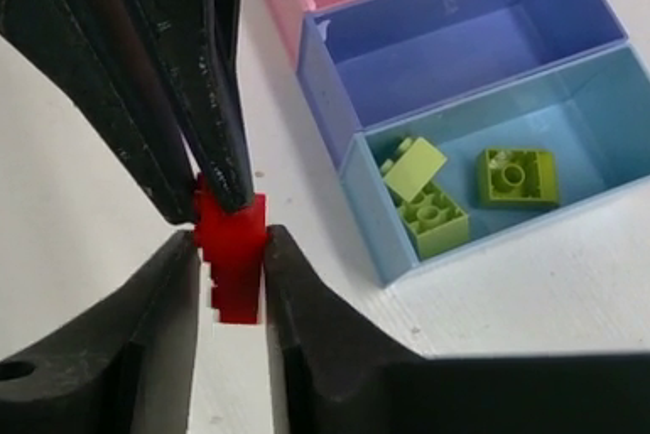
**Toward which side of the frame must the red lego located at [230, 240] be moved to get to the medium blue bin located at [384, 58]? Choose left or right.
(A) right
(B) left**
A

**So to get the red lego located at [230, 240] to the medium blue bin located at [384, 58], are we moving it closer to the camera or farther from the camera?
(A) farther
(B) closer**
A

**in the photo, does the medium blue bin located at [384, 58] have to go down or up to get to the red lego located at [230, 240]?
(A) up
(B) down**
B

